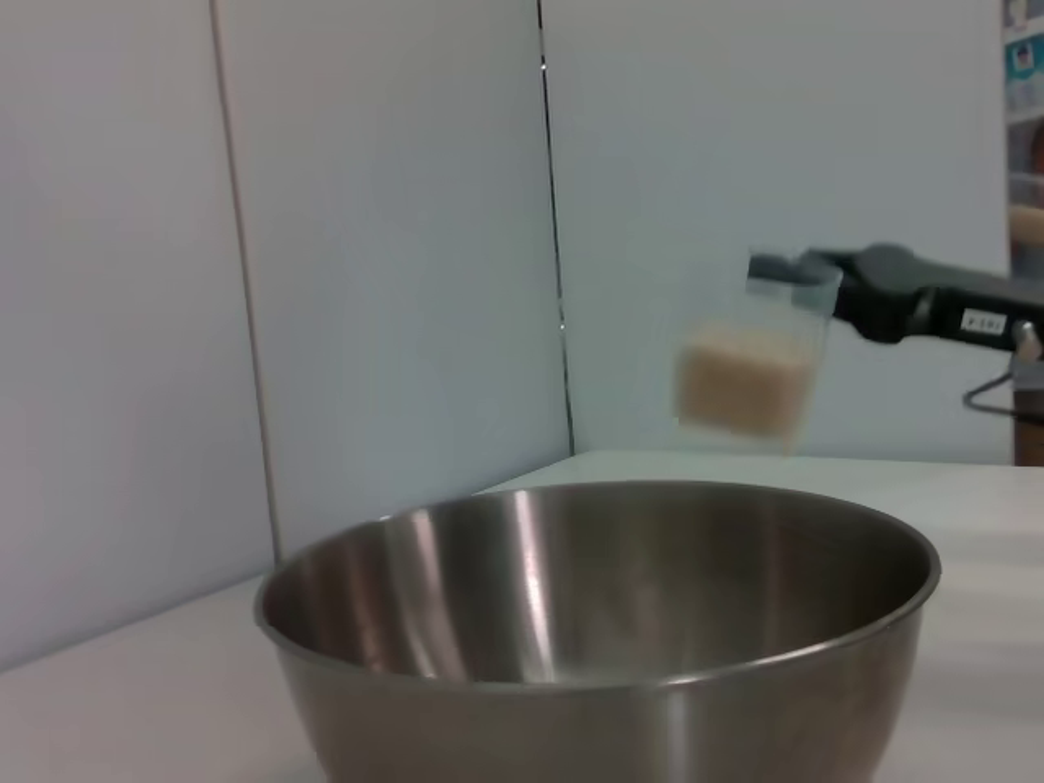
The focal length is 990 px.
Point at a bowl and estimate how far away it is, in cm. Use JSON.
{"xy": [606, 627], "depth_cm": 43.1}
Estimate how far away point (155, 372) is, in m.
0.597
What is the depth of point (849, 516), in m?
0.375
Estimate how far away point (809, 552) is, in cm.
38.8
